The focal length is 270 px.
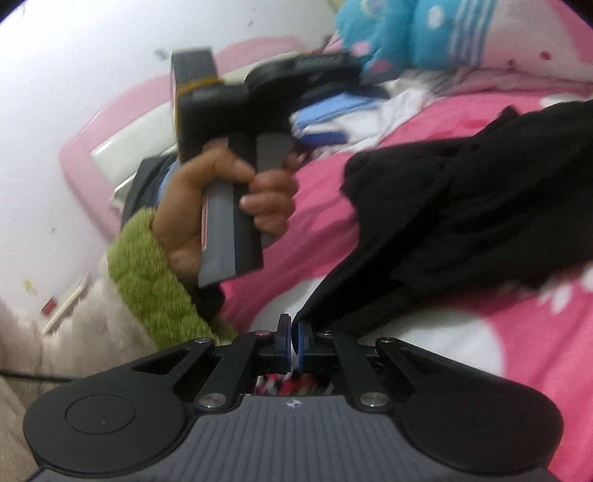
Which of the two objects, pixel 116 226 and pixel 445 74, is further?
pixel 116 226

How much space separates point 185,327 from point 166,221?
0.070 meters

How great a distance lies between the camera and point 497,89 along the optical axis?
361 mm

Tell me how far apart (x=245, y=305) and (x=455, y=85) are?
0.625 m

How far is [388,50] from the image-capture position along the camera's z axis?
1.701ft

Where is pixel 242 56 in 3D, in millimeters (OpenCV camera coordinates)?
(-259, -999, 1124)

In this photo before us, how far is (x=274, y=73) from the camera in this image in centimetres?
14.7

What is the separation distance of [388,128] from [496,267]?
1.388 ft

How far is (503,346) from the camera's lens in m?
0.099

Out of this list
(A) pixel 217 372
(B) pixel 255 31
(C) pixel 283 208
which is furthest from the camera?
(B) pixel 255 31

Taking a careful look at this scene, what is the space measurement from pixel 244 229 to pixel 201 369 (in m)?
0.102

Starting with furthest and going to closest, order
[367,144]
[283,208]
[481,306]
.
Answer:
[367,144] → [283,208] → [481,306]

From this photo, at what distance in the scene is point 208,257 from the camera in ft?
0.524

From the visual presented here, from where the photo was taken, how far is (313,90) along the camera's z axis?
0.542 ft

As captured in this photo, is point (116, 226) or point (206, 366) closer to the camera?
point (206, 366)

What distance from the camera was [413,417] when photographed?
50mm

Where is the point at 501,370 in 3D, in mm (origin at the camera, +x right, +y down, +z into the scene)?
(94, 53, 91)

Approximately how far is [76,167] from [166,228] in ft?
3.309

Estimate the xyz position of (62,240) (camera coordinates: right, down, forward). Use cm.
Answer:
(-88.8, -5.3, 78.8)

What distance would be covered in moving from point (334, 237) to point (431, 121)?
13.19 inches

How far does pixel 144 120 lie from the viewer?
0.891m

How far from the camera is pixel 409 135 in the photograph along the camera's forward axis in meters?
0.402
